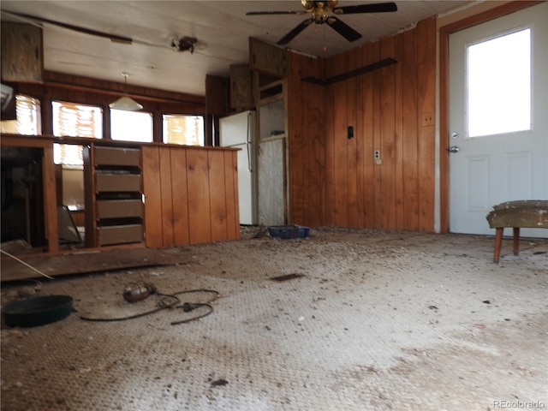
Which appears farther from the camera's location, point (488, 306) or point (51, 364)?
point (488, 306)

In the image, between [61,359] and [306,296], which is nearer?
[61,359]

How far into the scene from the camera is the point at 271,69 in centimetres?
491

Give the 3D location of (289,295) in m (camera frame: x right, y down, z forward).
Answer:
(0.08, 0.44, 1.68)

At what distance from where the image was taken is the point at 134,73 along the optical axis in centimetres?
649

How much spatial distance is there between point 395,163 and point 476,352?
3768 mm

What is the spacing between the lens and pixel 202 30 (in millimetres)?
4660

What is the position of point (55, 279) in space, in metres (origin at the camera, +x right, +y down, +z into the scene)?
(-1.30, 0.44, 2.04)

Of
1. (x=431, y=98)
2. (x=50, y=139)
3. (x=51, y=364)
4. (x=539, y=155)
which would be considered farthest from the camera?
(x=431, y=98)

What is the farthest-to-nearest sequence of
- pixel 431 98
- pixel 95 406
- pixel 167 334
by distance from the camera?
1. pixel 431 98
2. pixel 167 334
3. pixel 95 406

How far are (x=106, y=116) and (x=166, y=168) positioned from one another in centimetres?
498

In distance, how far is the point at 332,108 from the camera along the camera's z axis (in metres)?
5.32

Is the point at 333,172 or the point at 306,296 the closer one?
the point at 306,296

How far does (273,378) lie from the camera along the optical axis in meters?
0.92

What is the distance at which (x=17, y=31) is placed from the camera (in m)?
4.30

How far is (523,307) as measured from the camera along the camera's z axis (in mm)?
1435

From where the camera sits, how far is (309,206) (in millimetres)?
5262

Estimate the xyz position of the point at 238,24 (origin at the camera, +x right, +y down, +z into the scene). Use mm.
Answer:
(-461, -2348, 4441)

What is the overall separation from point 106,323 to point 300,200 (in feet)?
13.1

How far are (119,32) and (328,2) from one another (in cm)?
310

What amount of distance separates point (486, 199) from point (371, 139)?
170 centimetres

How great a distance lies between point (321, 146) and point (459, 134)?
202 centimetres

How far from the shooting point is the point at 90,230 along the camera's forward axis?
3.03 metres
